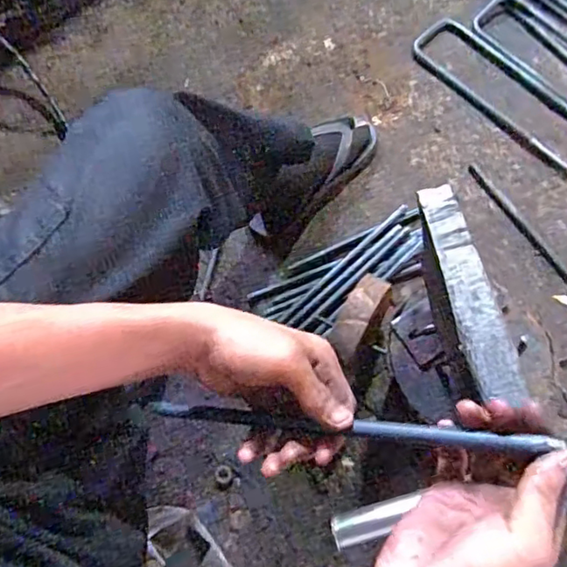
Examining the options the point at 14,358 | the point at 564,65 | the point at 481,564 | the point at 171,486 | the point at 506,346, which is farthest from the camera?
the point at 564,65

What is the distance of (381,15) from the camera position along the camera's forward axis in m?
1.07

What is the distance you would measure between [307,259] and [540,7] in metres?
0.68

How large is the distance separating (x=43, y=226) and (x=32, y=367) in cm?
12.0

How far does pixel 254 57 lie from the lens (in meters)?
1.07

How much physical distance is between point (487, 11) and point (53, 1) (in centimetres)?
84.0

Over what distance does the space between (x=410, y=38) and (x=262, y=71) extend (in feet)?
0.95

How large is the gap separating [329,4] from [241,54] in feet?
0.66

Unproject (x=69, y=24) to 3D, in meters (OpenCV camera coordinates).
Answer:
(-0.413, -0.501, 1.096)

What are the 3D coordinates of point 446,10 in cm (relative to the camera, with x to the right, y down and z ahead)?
(31.7, -53.0, 106.8)

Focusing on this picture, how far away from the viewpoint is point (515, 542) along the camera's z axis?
28.8 cm

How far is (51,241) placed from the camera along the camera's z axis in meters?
0.43

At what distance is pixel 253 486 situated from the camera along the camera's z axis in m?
0.86

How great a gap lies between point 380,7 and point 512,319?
713 mm

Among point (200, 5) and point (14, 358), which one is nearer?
point (14, 358)

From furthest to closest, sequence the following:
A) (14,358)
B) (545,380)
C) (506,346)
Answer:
(545,380) > (506,346) > (14,358)

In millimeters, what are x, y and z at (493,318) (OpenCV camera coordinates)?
(195, 33, 522)

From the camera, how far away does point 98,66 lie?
1.07 metres

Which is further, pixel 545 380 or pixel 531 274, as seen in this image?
pixel 531 274

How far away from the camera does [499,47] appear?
103.1 centimetres

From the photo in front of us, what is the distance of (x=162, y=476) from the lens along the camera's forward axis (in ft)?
2.81

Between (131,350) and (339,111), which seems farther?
(339,111)

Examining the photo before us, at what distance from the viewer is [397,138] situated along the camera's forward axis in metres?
1.00
